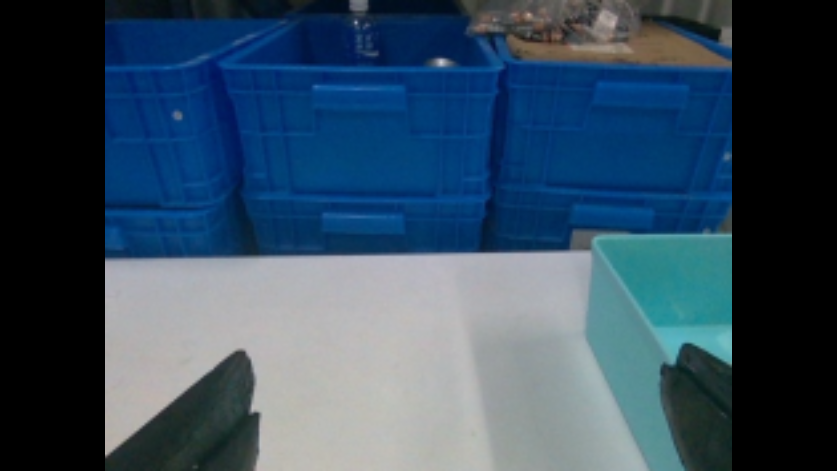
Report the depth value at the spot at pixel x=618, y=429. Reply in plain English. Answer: I'd say 14.9 inches.
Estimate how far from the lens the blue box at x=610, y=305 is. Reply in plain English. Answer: It's 15.5 inches away.
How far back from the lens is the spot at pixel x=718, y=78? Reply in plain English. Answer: 22.5 inches, roughly.
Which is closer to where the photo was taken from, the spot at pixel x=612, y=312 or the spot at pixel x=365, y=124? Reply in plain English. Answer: The spot at pixel x=612, y=312, it seems.
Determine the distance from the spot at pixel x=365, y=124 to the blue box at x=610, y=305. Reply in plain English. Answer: It comes to 13.0 inches.
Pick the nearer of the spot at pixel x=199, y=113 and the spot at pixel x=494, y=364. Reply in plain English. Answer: It looks like the spot at pixel x=494, y=364 is nearer.
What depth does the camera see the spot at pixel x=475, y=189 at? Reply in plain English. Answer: 24.3 inches.
